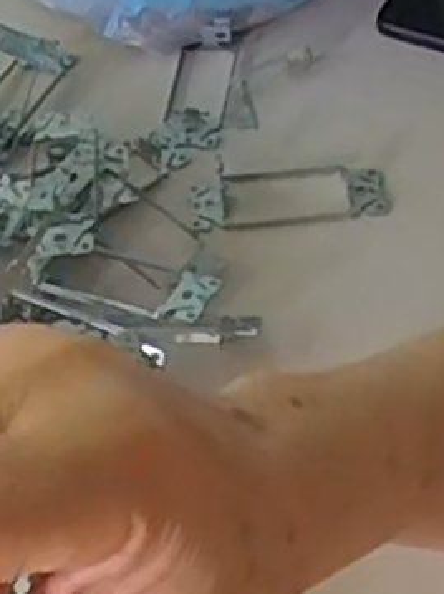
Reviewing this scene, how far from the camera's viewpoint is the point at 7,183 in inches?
22.14

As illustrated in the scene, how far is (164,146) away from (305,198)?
93 millimetres

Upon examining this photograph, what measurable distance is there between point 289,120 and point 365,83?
5.8cm

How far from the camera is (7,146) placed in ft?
2.011

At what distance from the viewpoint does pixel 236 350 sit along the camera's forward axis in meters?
0.503

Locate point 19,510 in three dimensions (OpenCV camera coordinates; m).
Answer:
(-0.035, 0.036, 0.184)

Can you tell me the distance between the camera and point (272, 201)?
57.2cm

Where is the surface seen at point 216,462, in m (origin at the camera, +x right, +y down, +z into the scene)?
(-0.001, 0.034, 0.224)

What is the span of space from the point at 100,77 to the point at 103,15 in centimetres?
3.9

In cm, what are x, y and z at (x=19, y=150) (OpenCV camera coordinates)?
(-11.9, -8.6, 60.6)

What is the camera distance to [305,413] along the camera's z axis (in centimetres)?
28.4

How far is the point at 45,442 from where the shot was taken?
194 millimetres

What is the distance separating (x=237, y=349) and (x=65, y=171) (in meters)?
0.139

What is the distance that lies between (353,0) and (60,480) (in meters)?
0.530

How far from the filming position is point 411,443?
11.81 inches

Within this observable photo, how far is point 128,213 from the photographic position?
55.6 centimetres

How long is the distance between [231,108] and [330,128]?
0.061 meters

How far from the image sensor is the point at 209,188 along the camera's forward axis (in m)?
0.576
